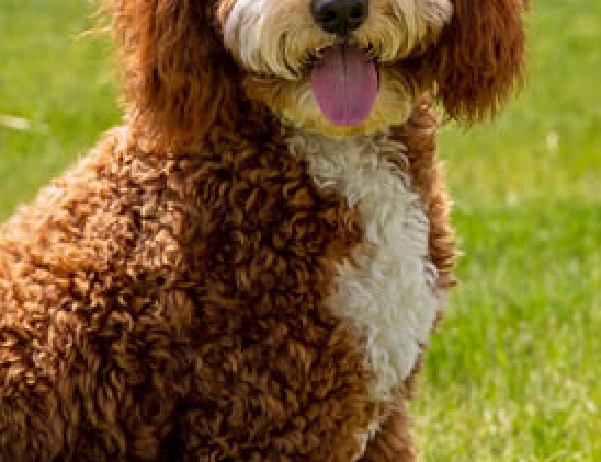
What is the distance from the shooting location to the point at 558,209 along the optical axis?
881 centimetres

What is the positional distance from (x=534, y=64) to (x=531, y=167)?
11.2 feet

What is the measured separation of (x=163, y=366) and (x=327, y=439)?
382 mm

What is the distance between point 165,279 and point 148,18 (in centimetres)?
56

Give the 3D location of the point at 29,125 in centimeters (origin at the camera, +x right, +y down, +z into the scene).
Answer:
(-189, -74, 1076)

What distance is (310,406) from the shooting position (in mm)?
3285

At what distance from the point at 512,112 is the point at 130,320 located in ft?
28.7

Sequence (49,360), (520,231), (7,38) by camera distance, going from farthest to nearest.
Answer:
(7,38)
(520,231)
(49,360)

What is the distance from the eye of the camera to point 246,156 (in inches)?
131

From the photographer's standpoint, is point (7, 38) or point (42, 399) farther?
point (7, 38)

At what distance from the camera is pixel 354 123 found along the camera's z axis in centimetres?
313

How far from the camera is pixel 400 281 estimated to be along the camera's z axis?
336 cm

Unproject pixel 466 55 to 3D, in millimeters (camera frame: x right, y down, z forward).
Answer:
(344, -366, 3276)

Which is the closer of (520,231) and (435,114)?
(435,114)

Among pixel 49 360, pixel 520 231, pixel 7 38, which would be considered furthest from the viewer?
pixel 7 38

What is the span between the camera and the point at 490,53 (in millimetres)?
3296

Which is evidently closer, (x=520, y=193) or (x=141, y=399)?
(x=141, y=399)

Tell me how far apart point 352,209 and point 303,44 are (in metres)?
0.44

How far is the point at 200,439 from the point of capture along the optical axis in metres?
3.29

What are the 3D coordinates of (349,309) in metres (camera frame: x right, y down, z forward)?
(0.10, 0.17, 3.31)

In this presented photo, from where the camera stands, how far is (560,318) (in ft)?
21.9

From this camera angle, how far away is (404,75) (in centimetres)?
329

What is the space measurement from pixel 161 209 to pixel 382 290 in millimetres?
508
